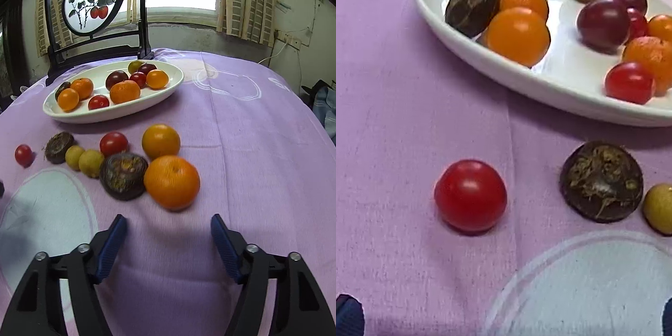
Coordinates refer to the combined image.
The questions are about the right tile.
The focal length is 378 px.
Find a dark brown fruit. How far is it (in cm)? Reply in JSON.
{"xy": [602, 181], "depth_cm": 17.7}
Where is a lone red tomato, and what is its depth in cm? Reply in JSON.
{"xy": [469, 196], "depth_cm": 15.2}
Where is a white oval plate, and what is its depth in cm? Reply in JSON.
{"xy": [579, 97], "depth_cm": 18.6}
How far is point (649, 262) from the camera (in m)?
0.179
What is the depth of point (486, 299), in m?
0.151
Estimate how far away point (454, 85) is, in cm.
22.2
